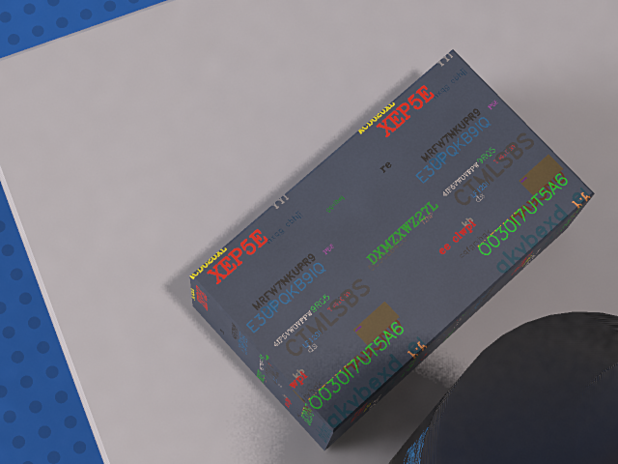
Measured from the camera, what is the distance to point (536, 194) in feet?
1.793

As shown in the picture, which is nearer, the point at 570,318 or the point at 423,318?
the point at 570,318

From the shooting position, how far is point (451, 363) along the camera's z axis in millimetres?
579

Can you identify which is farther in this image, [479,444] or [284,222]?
[284,222]

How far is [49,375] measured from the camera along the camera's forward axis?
4.196 ft

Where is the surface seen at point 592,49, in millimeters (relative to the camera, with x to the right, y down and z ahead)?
(111, -71, 615)

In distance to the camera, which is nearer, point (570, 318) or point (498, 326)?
point (570, 318)

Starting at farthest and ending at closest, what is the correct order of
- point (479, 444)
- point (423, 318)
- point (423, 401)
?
1. point (423, 401)
2. point (423, 318)
3. point (479, 444)

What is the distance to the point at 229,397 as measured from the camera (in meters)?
0.572

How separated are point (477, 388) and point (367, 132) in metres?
0.187

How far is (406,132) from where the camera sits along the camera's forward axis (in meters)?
0.550

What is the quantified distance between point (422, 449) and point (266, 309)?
0.124 metres

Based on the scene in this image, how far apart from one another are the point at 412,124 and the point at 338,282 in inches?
2.49

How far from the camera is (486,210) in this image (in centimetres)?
54.4

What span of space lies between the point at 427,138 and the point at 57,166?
143 millimetres

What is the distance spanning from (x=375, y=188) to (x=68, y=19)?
2.841 feet

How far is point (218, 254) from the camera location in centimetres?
53.5

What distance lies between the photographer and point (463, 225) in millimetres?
542

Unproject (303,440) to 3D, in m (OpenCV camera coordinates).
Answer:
(-0.002, 0.076, 0.569)

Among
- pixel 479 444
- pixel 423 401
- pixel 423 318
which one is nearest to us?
pixel 479 444

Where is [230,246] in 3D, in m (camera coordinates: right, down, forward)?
(-0.027, 0.005, 0.536)

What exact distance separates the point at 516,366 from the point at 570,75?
0.866 feet

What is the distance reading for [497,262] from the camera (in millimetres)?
539
